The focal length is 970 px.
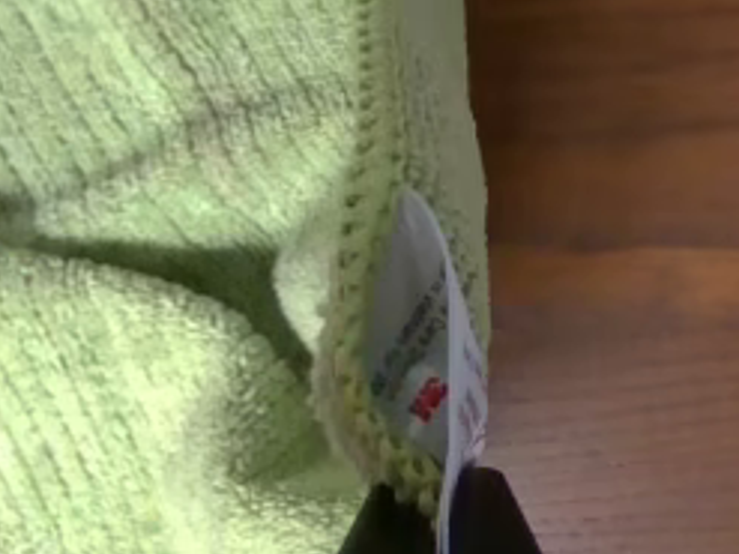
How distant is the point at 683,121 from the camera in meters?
0.222

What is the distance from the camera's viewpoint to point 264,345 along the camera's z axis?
0.235 metres

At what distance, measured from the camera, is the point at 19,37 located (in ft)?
0.779

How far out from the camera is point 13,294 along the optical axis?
0.237 m

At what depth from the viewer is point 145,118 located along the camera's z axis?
23.4cm

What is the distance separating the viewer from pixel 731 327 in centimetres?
22.7

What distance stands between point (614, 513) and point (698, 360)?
0.139 feet

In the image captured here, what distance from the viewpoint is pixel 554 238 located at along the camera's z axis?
0.755 feet

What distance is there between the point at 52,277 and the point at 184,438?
50 millimetres

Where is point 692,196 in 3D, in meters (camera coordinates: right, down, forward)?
(0.077, -0.019, 0.224)

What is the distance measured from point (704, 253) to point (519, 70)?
62 mm

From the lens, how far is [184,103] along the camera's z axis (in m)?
0.231

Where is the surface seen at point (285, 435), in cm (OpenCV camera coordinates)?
(-1.9, 3.6, 23.2)

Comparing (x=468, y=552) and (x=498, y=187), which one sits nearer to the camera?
(x=468, y=552)

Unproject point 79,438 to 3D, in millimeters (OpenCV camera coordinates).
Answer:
(-69, 38, 243)

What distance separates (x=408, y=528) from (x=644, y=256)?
160 mm

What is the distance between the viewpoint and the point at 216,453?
0.232m

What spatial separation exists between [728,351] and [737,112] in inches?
2.24

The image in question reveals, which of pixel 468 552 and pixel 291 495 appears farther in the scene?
pixel 291 495

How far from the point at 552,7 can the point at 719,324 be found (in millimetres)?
85
